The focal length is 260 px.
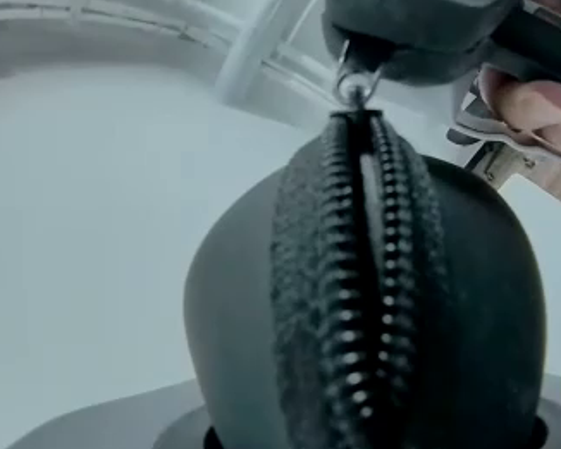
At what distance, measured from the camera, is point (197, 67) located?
2.093 metres

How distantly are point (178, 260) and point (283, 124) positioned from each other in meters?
1.675

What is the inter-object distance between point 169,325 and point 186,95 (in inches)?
62.33

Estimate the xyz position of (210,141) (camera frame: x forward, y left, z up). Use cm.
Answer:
(128.4, 34.5, 39.1)

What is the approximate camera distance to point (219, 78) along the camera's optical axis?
71.38 inches

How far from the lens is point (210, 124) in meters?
1.444

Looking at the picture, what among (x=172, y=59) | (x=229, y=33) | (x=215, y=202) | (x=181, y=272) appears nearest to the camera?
(x=181, y=272)

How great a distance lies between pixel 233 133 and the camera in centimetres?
148.8

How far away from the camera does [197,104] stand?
63.82 inches

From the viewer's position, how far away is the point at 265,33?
1.667 metres

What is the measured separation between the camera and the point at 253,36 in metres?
1.618

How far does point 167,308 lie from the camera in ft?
1.851

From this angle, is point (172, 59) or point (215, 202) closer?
point (215, 202)

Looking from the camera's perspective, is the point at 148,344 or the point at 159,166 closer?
the point at 148,344

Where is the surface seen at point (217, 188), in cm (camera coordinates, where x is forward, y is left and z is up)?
(100.1, 23.3, 13.2)

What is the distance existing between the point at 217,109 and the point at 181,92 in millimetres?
274

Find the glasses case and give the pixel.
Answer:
(460, 310)

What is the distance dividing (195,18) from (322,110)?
123.6 cm
